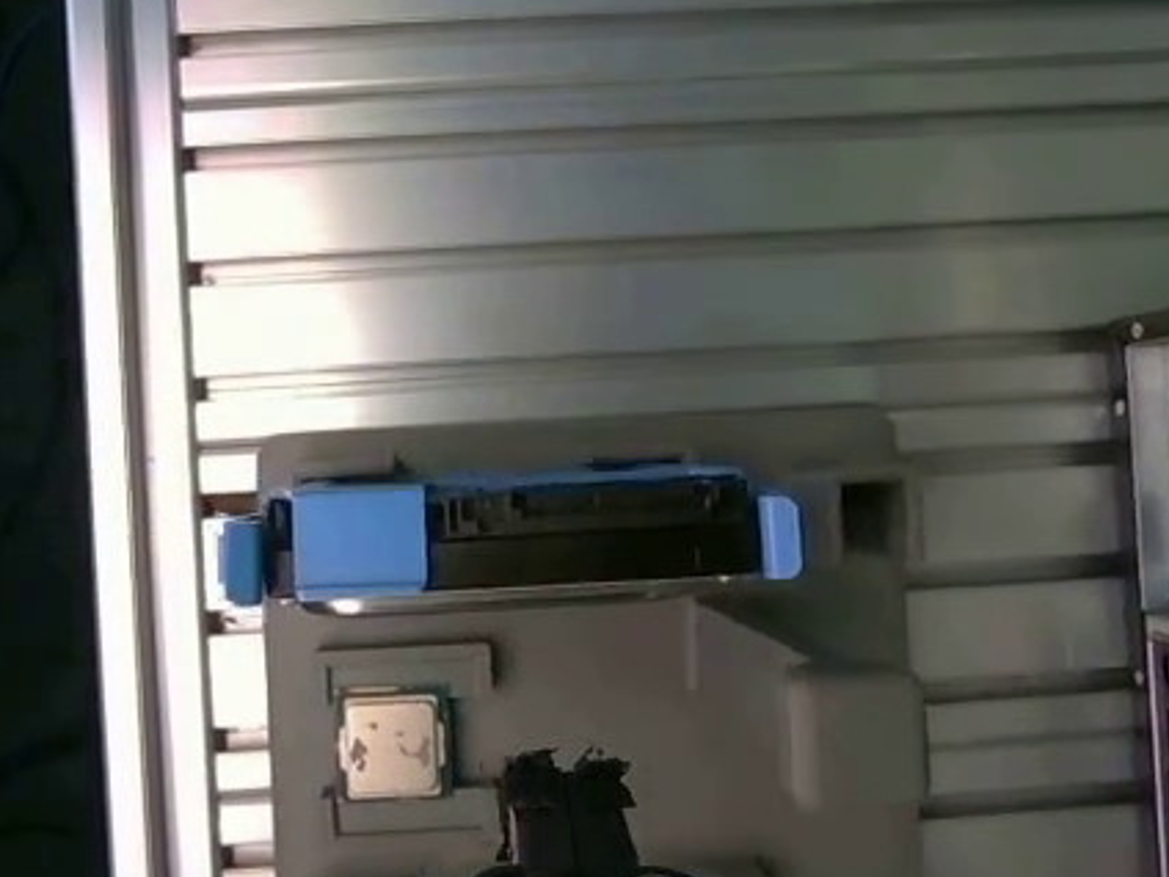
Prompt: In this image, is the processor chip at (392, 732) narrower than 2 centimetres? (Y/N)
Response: N

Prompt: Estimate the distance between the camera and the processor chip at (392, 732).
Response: 34.9 centimetres

